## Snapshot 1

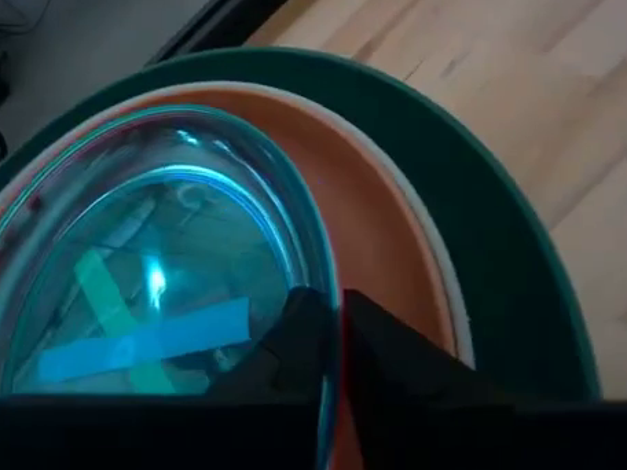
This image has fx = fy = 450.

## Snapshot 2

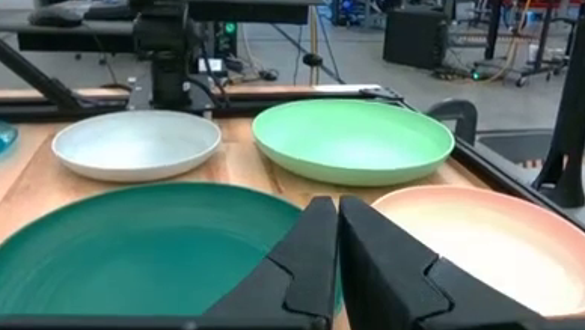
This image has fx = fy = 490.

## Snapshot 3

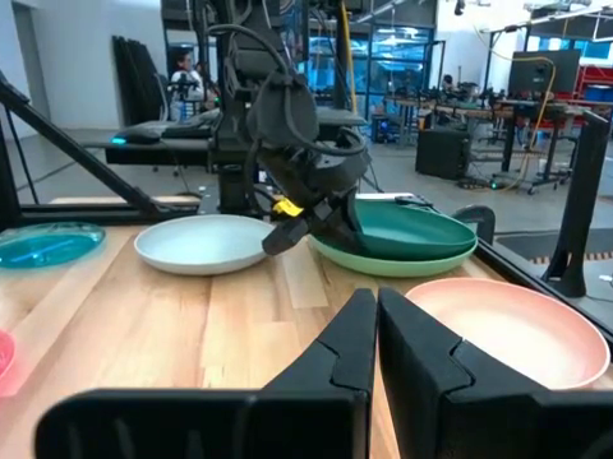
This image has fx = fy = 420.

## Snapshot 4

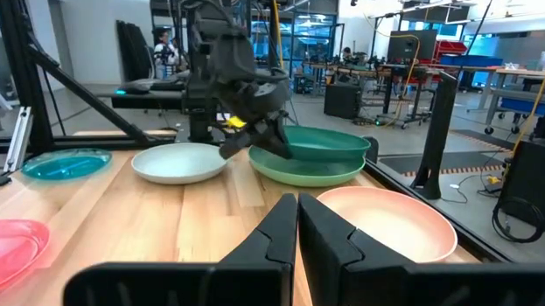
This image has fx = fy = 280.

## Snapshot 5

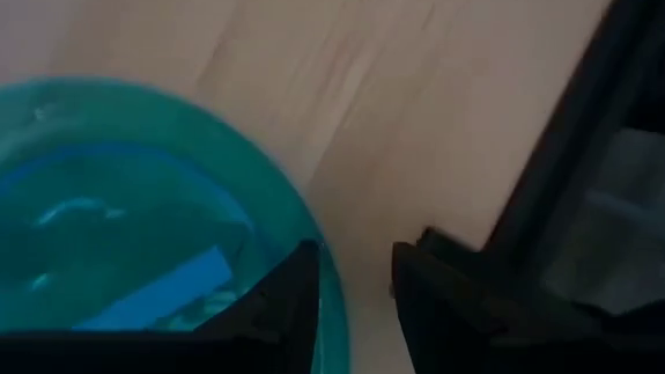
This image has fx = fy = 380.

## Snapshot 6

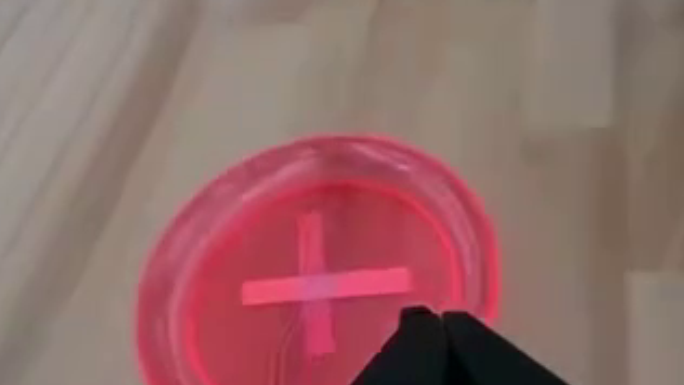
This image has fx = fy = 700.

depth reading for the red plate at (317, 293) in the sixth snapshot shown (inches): 12.2
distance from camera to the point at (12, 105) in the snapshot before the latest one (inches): 4.6
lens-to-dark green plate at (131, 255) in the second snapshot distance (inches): 16.1
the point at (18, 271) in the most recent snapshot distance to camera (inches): 13.8
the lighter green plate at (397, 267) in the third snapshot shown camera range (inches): 20.0
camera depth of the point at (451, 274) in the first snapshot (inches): 4.3
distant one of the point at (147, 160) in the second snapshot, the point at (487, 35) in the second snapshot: point at (487, 35) in the second snapshot
